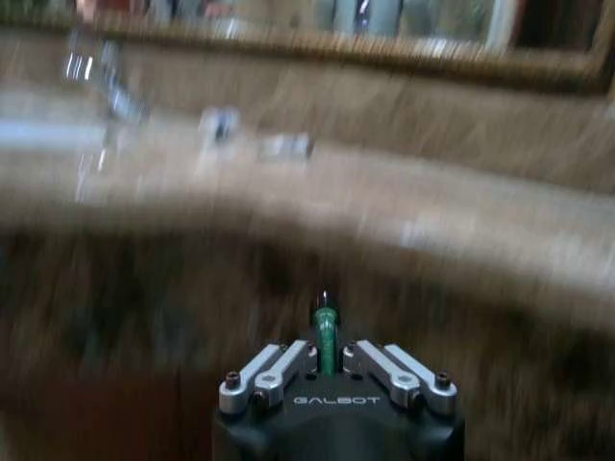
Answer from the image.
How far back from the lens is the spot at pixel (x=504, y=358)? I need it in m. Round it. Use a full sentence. The spot at pixel (x=504, y=358) lies at roughly 0.31 m from the camera.
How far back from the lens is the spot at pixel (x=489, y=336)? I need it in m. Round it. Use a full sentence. The spot at pixel (x=489, y=336) lies at roughly 0.31 m from the camera.
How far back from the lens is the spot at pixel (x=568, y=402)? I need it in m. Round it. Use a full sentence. The spot at pixel (x=568, y=402) lies at roughly 0.31 m from the camera.
